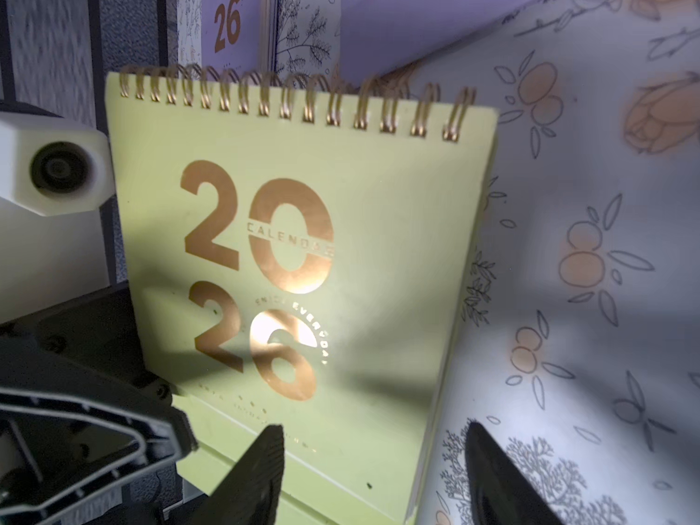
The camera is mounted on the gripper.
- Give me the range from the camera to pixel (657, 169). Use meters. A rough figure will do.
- Approximately 0.08 meters.
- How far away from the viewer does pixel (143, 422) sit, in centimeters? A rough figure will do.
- Maybe 10 centimeters.
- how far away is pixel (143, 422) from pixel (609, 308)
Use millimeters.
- My estimate is 148 millimeters.
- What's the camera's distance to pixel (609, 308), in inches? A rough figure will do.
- Estimated at 4 inches.
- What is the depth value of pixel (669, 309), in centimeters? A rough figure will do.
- 8 centimeters from the camera.
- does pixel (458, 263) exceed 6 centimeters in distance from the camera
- Yes.
